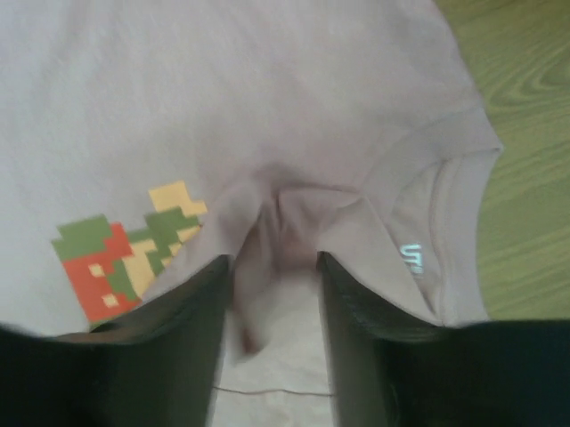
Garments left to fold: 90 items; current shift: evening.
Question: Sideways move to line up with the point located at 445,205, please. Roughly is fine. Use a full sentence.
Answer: The lateral offset of the point located at 445,205 from the gripper fingertips is 10 centimetres right.

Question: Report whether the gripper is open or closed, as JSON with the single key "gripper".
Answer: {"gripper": "open"}

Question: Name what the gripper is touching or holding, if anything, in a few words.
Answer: Pale grey fabric

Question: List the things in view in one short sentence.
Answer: A pale grey piece of clothing with a blocky coloured design, a wood-grain surface and two dark gripper fingers are in view.

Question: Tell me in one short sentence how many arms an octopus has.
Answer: An octopus has eight arms.

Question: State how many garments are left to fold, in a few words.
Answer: 90 items

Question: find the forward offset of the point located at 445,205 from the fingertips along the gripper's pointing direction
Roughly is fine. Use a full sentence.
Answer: The fingertips would come level with the point located at 445,205 after a forward move of 5 centimetres.

